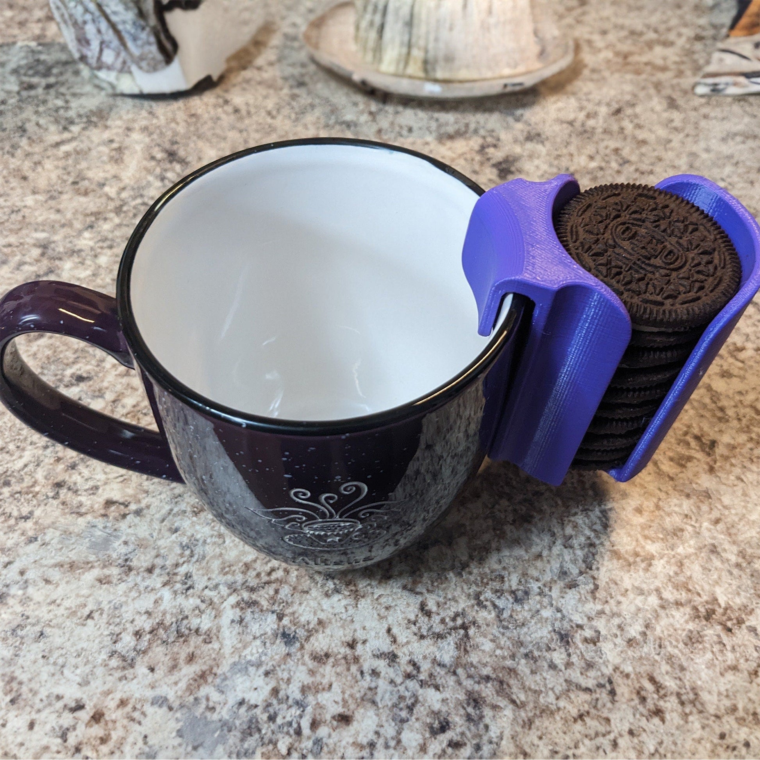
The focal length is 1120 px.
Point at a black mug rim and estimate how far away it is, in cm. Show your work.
Position in the image: (283, 423)
Opposite edges: (116, 286), (493, 359)
Span in pixels = √((493 - 116)² + (359 - 286)²) = 384 px
True span ≈ 9.8 cm
Distance = focal length · true span / span in pixels = 1120 · 9.8 / 384 = 28.6 cm
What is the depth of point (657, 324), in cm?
29.7
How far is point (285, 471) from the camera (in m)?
0.289
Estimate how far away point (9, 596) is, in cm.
35.2
